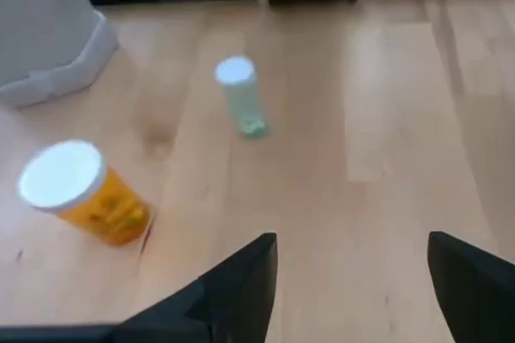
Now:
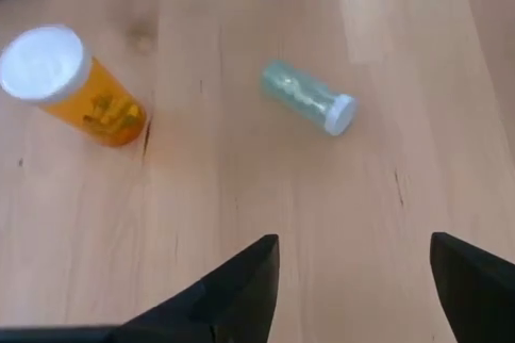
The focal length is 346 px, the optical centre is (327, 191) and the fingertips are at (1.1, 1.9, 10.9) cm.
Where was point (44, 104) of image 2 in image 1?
[58, 211]
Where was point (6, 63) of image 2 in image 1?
[28, 176]
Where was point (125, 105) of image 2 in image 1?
[131, 207]
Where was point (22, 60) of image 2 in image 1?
[43, 172]
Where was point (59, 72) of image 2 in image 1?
[75, 183]
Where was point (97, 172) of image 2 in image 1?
[93, 268]
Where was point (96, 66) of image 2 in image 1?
[110, 173]
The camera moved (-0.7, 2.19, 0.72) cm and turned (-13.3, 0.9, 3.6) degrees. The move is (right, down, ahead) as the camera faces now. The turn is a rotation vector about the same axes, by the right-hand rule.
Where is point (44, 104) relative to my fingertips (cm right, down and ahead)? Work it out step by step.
Same point in image 1: (58, 211)
Lens distortion: small
Corrected for the turn = (58, 211) rotated by (13.3, -0.9, -3.6) degrees = (46, 147)
Parallax in y = 147 - 104 = 43 px
Pixels from centre = 147 - 191 = -44 px
Depth = (focal length * move down - pixels from centre * move ahead) / parallax = (346 * 2.19 - (-44) * 0.72) / 43 = (757.74 - (-31.68)) / 43 = 789.42 / 43 = 18.4 cm
Right of the camera ≈ -15.3 cm
Down from the camera ≈ -4.7 cm
Offset = (right, down, depth) - fingertips = (-15.3, -4.7, 18.4) - (1.1, 1.9, 10.9) = (-16.4, -6.6, 7.5) cm
Would closing now pinch that exact spot? no
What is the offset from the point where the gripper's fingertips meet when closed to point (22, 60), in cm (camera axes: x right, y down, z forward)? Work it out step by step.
Same point in image 1: (43, 172)
Lens distortion: small
Corrected for the turn = (43, 172) rotated by (13.3, -0.9, -3.6) degrees = (20, 107)
Parallax in y = 107 - 60 = 47 px
Pixels from centre = 107 - 191 = -84 px
Depth = (focal length * move down - pixels from centre * move ahead) / parallax = (346 * 2.19 - (-84) * 0.72) / 47 = (757.74 - (-60.48)) / 47 = 818.22 / 47 = 17.4 cm
Right of the camera ≈ -15.5 cm
Down from the camera ≈ -6.7 cm
Offset = (right, down, depth) - fingertips = (-15.5, -6.7, 17.4) - (1.1, 1.9, 10.9) = (-16.6, -8.6, 6.5) cm
Would closing now pinch that exact spot? no
